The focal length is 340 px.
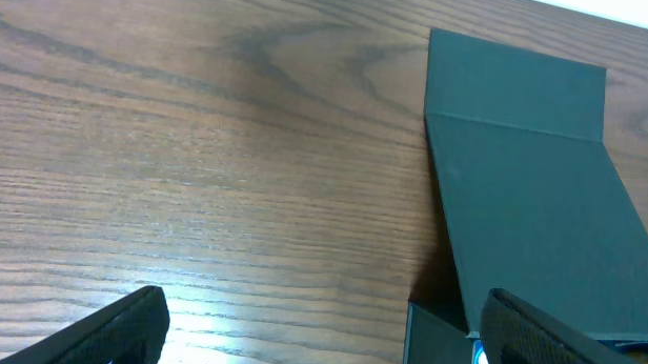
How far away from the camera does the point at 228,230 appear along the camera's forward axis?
0.26 metres

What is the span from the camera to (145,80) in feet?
0.82

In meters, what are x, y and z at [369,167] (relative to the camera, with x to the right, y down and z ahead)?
(0.038, -0.012, 0.289)

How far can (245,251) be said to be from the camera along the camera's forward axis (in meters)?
0.26

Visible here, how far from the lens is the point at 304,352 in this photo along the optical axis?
0.27 metres

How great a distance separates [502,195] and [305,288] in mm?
175

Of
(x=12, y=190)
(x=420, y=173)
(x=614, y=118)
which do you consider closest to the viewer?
(x=12, y=190)

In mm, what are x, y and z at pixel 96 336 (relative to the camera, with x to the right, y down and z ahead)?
(-45, 31, 67)

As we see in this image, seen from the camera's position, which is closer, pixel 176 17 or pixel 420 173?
pixel 176 17

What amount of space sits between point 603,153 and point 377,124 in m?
0.24

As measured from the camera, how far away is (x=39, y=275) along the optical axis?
0.752 ft

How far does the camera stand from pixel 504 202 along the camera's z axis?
272mm

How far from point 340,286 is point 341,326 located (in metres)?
0.03

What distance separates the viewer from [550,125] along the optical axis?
0.33m

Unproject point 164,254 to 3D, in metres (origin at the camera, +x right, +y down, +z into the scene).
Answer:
(-0.117, 0.053, 0.248)

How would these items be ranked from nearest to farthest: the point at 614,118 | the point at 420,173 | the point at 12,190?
the point at 12,190 < the point at 420,173 < the point at 614,118

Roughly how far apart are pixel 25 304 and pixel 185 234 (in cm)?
11.1

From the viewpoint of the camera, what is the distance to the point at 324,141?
28.1cm

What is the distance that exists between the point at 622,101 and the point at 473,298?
0.985 ft

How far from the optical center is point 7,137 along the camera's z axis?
22.8cm

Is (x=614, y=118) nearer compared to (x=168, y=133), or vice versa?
(x=168, y=133)

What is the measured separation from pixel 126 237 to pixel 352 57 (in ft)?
0.74

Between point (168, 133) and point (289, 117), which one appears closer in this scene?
point (168, 133)
